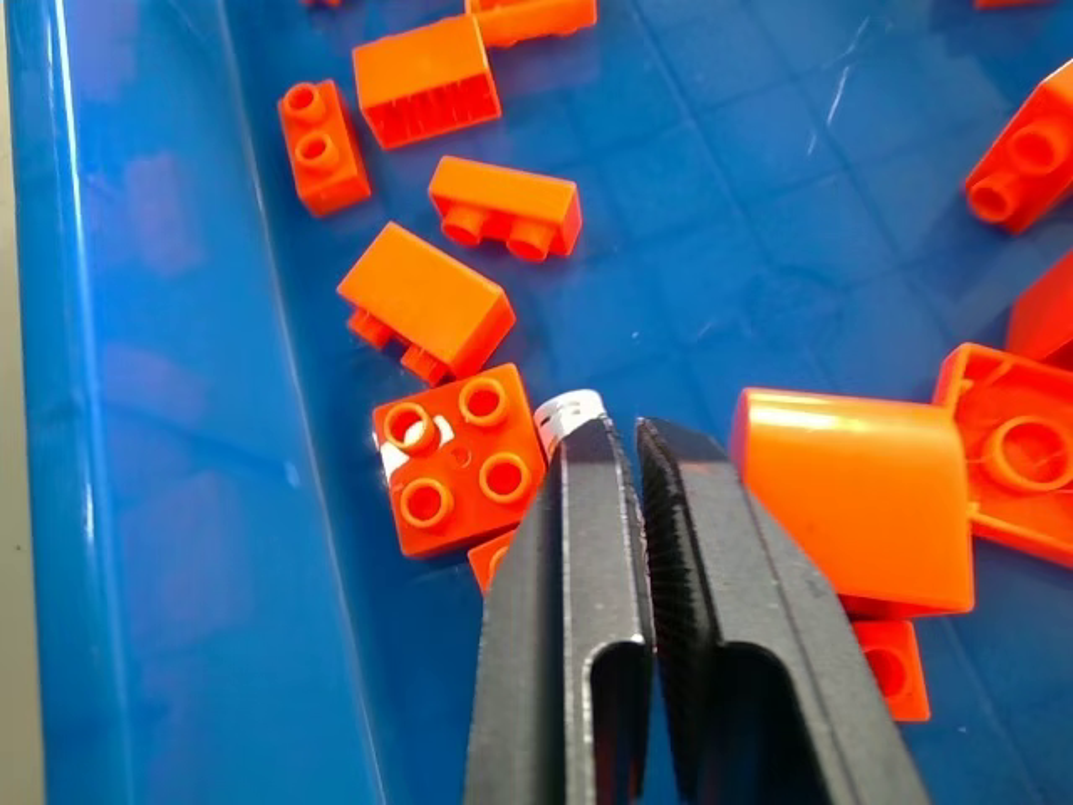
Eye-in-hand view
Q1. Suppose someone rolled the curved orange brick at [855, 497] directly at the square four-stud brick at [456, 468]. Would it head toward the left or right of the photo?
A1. left

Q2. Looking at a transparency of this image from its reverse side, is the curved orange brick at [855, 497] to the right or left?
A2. left

